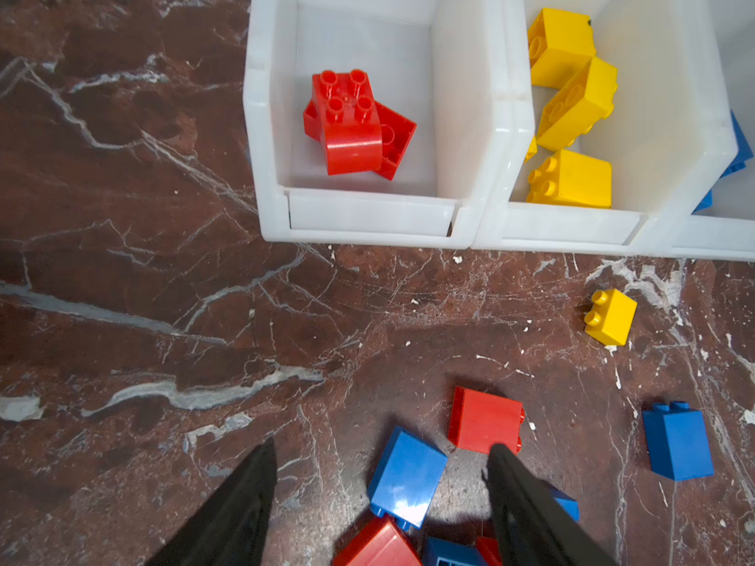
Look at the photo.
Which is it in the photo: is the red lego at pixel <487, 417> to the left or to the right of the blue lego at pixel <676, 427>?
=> left
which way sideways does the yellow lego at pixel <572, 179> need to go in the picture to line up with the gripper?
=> left
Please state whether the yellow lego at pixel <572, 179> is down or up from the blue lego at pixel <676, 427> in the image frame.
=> up
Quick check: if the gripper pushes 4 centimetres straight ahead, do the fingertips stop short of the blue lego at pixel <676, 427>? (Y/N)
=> Y
